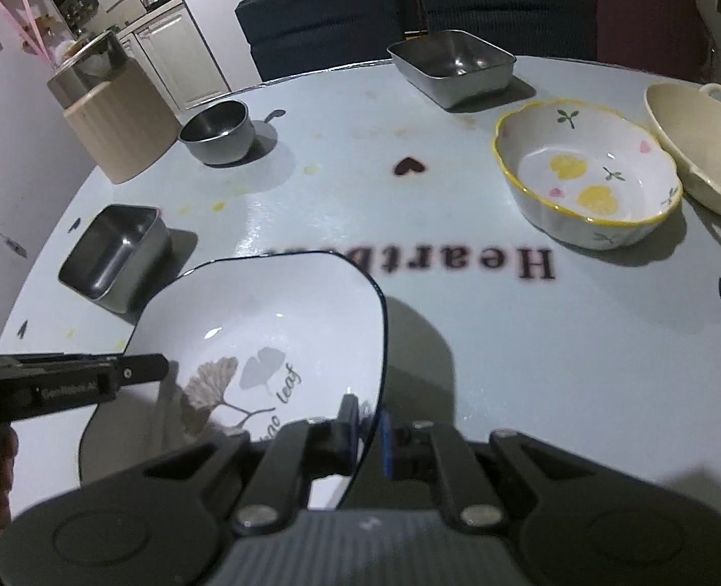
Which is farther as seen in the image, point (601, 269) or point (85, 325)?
point (85, 325)

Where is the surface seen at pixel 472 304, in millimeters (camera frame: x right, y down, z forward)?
(78, 7, 259)

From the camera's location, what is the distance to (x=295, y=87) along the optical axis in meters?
0.513

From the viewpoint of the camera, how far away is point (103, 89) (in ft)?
1.229

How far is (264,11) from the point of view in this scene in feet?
2.406

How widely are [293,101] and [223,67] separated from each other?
2.028m

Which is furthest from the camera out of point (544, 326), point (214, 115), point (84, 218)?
point (84, 218)

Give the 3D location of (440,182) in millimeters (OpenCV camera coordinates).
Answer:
(71, -101, 333)

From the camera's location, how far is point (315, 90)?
1.610 ft

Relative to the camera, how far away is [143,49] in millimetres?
1842

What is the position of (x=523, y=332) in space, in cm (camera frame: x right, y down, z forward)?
(10.9, 2.5, 23.9)

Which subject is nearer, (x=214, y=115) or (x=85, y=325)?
(x=85, y=325)

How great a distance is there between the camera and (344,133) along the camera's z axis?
1.361ft

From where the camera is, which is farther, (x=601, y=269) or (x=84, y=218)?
(x=84, y=218)

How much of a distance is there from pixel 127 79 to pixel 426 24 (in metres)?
0.655

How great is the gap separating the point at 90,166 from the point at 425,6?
36.65 inches

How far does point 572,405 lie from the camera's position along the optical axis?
0.662ft

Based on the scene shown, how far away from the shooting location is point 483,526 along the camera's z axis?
1.95 inches

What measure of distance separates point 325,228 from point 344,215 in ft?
0.069

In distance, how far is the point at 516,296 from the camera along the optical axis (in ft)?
0.835

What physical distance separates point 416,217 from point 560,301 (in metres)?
0.137

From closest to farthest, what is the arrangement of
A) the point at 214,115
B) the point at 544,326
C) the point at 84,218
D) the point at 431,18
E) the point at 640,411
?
1. the point at 640,411
2. the point at 544,326
3. the point at 214,115
4. the point at 84,218
5. the point at 431,18

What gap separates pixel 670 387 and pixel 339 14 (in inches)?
36.82
